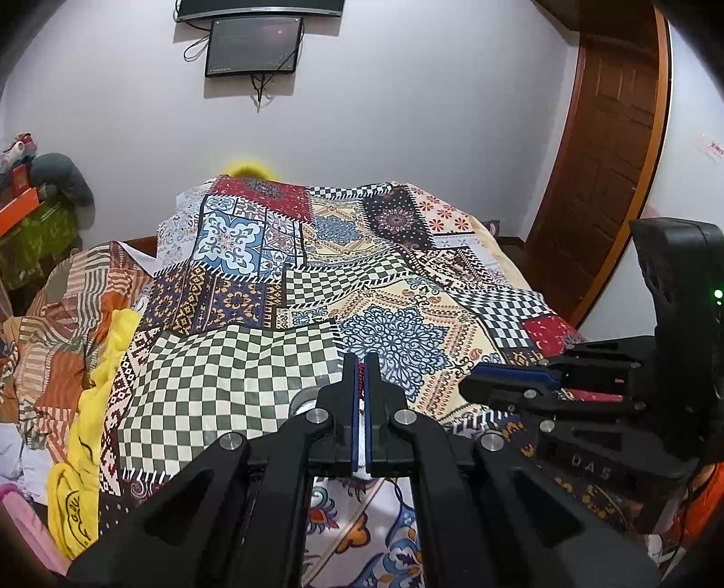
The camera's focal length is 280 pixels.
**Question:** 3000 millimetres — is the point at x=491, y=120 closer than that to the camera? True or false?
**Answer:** True

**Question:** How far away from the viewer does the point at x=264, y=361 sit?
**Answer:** 279 millimetres

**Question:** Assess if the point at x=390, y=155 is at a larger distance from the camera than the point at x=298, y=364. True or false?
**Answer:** True

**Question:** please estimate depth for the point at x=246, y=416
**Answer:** 224 millimetres

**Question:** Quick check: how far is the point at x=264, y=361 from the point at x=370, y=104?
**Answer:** 1333 millimetres

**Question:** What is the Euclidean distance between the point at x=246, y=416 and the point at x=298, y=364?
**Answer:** 83 millimetres

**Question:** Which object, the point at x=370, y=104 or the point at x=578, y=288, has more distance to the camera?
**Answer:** The point at x=578, y=288

